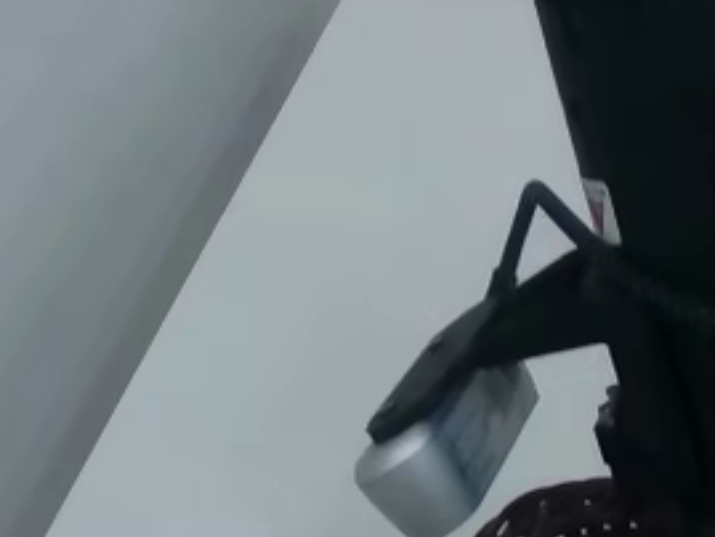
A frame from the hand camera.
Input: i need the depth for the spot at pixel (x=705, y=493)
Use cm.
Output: It's about 41.9 cm away.
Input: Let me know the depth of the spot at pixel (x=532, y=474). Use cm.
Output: About 66.7 cm from the camera.
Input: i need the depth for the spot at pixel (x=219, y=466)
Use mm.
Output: I'd say 735 mm.
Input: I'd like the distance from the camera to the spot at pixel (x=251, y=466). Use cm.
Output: Maybe 72.7 cm.
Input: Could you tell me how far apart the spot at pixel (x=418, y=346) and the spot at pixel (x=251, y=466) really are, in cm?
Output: They're about 9.3 cm apart.
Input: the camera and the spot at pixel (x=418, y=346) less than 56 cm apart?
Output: no
